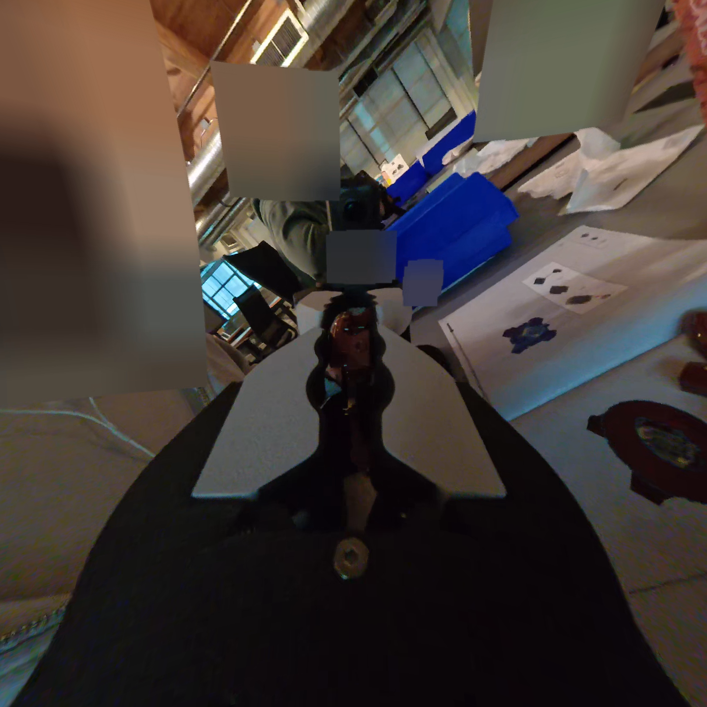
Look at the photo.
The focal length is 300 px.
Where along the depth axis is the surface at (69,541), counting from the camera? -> 14.9 centimetres
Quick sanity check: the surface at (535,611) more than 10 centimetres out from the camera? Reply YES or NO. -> NO
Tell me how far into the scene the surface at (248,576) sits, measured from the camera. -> 4.7 centimetres
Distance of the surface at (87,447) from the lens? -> 18.0 centimetres
